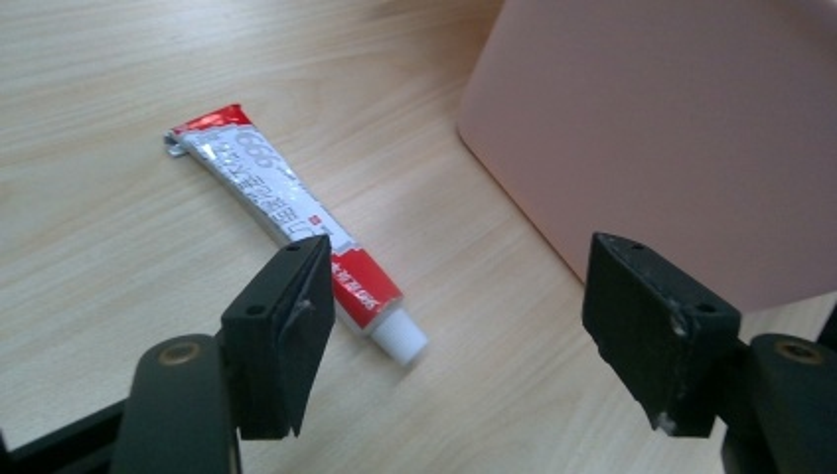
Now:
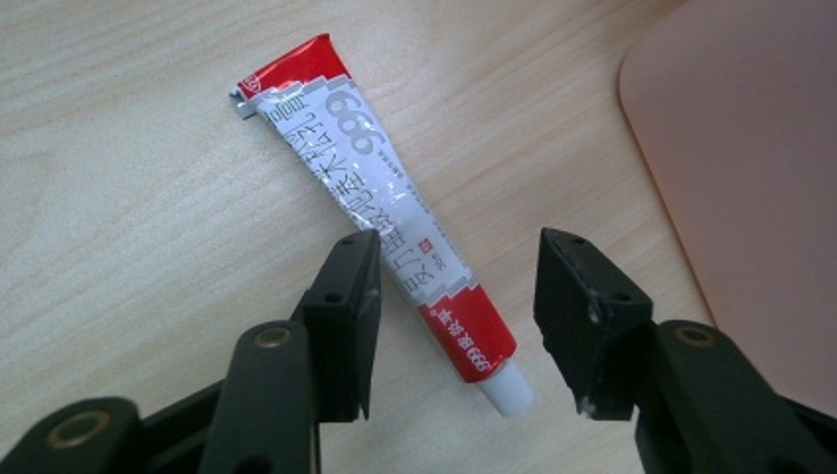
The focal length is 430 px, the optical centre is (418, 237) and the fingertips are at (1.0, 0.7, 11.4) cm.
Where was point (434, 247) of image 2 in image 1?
[322, 221]
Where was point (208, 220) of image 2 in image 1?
[136, 227]
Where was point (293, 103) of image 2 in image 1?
[210, 136]
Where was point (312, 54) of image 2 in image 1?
[227, 113]
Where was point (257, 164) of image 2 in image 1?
[182, 187]
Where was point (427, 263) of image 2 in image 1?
[316, 231]
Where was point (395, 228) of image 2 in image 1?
[290, 208]
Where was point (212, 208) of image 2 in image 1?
[141, 217]
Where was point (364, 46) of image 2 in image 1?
[266, 115]
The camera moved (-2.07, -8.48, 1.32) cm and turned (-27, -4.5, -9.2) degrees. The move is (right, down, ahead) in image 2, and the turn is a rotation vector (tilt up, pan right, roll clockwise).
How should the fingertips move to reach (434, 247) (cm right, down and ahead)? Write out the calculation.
Same point in image 1: (322, 221)
Lens distortion: small
With the camera's turn undone = (322, 221) rotated by (27, 4.5, 9.2) degrees = (368, -15)
Parallax in y = -15 − 247 = -262 px
Pixels from centre = -15 − 237 = -252 px
Depth = (focal length × move down − pixels from centre × move ahead) / parallax = (430 × (-8.48) − (-252) × 1.32) / (-262) = (-3646.4 − (-332.64)) / (-262) = -3313.76 / (-262) = 12.6 cm
Right of the camera = (x − centre x) × depth / focal length = (434 − 418) × 12.6 / 430 = 0.5 cm
Down from the camera = (y − centre y) × depth / focal length = (247 − 237) × 12.6 / 430 = 0.3 cm
Offset = (right, down, depth) − fingertips = (0.5, 0.3, 12.6) − (1.0, 0.7, 11.4) = (-0.5, -0.4, 1.2) cm
Is that point where the fingertips would close? maybe
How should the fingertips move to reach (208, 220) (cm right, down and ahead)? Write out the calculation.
Same point in image 1: (136, 227)
Lens distortion: small
With the camera's turn undone = (136, 227) rotated by (27, 4.5, 9.2) degrees = (165, -39)
Parallax in y = -39 − 220 = -259 px
Pixels from centre = -39 − 237 = -276 px
Depth = (focal length × move down − pixels from centre × move ahead) / parallax = (430 × (-8.48) − (-276) × 1.32) / (-259) = (-3646.4 − (-364.32)) / (-259) = -3282.08 / (-259) = 12.7 cm
Right of the camera = (x − centre x) × depth / focal length = (208 − 418) × 12.7 / 430 = -6.2 cm
Down from the camera = (y − centre y) × depth / focal length = (220 − 237) × 12.7 / 430 = -0.5 cm
Offset = (right, down, depth) − fingertips = (-6.2, -0.5, 12.7) − (1.0, 0.7, 11.4) = (-7.2, -1.2, 1.3) cm
Is that point where the fingertips would close? no
